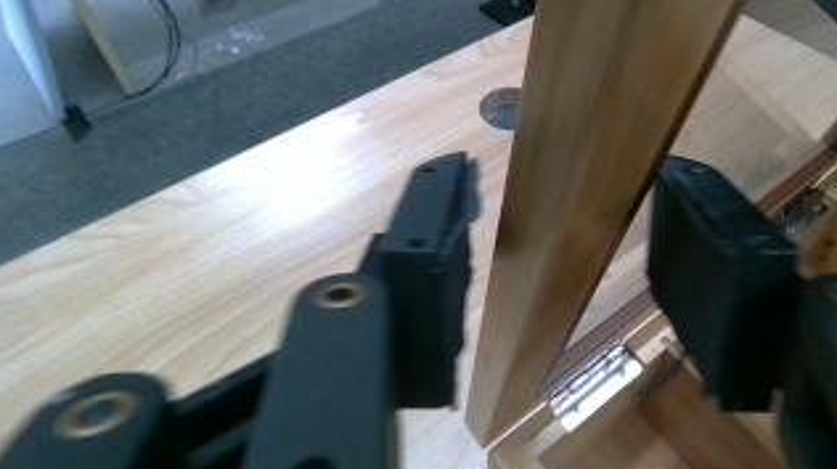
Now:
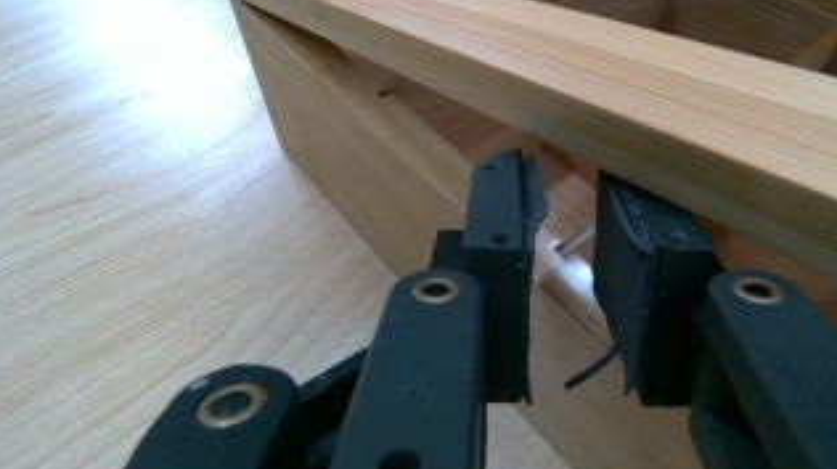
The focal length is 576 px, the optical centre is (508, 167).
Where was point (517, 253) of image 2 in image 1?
on the gripper
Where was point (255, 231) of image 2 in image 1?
out of view
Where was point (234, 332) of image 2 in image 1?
out of view
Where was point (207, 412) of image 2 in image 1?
on the gripper
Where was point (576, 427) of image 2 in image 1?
out of view
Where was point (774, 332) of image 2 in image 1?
on the gripper
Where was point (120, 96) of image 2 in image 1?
hidden
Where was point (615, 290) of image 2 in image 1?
on the gripper
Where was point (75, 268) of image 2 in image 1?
out of view
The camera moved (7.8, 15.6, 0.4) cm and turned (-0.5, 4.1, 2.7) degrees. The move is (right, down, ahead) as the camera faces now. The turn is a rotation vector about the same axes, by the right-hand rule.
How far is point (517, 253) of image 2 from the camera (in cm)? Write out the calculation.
Match in image 1: it moves with the camera, so can't triangulate
Estimated depth ≈ 7.4 cm
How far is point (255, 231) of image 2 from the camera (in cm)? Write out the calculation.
Match in image 1: out of view, so can't triangulate
Estimated depth ≈ 21.6 cm
